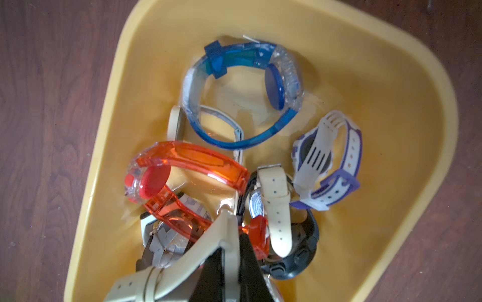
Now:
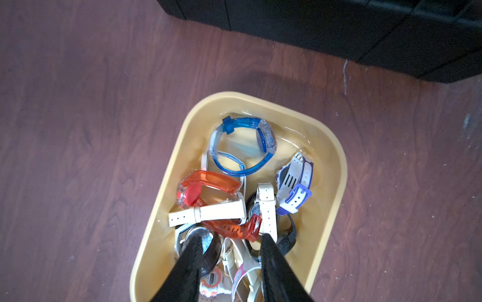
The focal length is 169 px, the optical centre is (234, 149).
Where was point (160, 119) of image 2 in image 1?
[103, 47]
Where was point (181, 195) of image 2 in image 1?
[135, 182]
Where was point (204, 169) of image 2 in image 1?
[173, 139]
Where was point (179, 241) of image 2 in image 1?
[147, 234]
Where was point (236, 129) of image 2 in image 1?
[230, 69]
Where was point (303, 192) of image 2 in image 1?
[345, 183]
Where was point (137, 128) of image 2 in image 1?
[68, 63]
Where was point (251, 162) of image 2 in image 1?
[255, 127]
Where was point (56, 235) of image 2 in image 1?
out of view
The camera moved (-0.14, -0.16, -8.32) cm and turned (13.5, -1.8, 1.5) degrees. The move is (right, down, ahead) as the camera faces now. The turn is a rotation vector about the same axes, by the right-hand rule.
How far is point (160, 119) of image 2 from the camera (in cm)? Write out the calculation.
In image 1: (103, 47)
Lens distortion: small, but non-square pixels can throw off triangulation
Depth by eye ≈ 24.7 cm
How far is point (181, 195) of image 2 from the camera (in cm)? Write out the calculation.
In image 1: (135, 182)
Lens distortion: small
Without the rotation = (135, 182) rotated by (-13.5, 1.8, -1.5) degrees = (136, 228)
Parallax in x = 136 - 181 = -45 px
Pixels from centre = 136 - 234 = -98 px
Depth = (focal length · move right - pixels from centre · move ahead) / parallax = (169 · (-0.14) - (-98) · (-8.32)) / (-45) = (-23.66 - 815.36) / (-45) = -839.02 / (-45) = 18.6 cm
